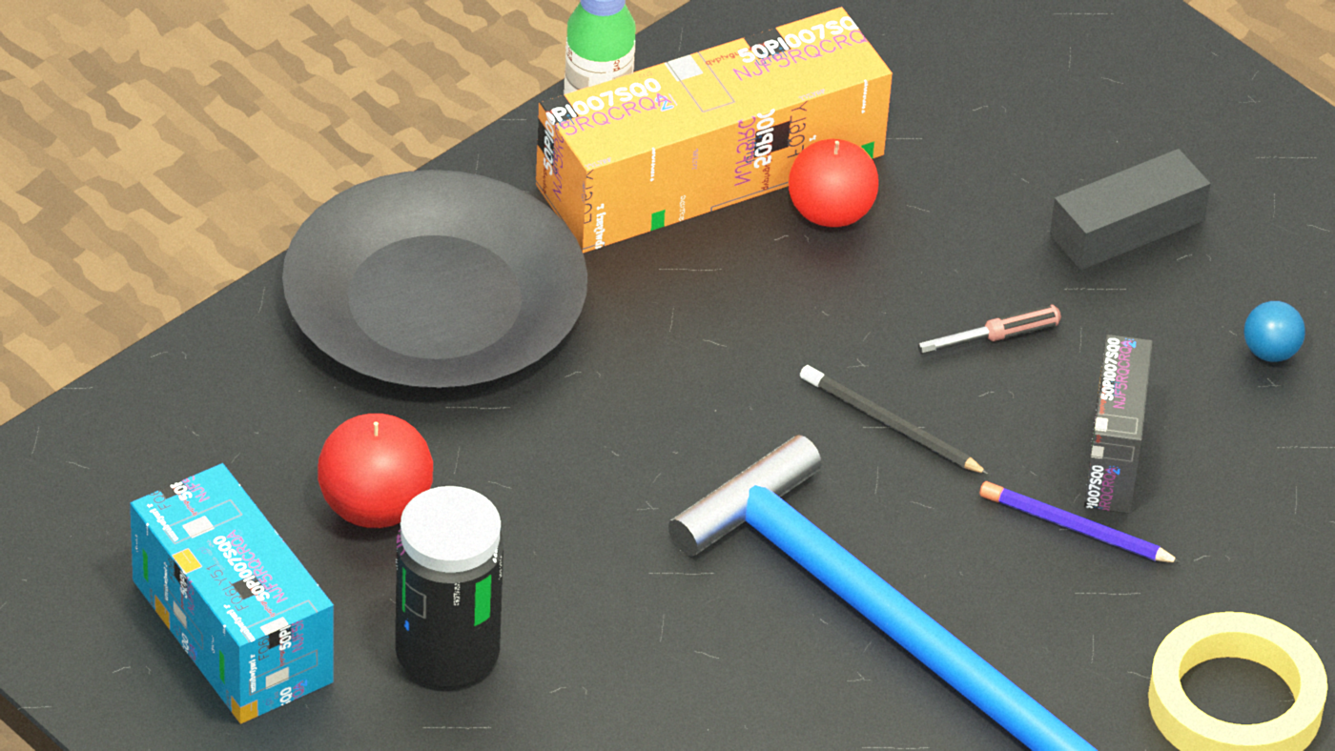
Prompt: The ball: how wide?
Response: 0.04m

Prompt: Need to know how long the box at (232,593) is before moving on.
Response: 0.16m

